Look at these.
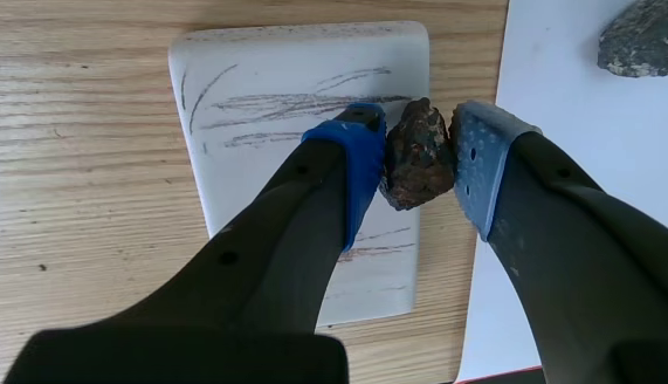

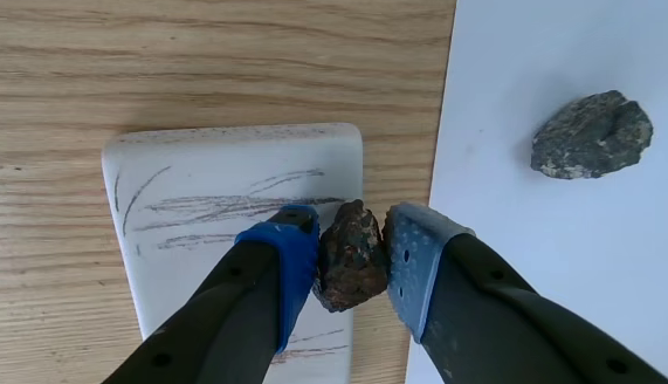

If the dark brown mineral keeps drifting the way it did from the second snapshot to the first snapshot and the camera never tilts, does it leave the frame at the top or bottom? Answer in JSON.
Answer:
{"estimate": "top"}
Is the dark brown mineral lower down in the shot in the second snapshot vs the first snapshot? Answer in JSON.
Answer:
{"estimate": "yes"}
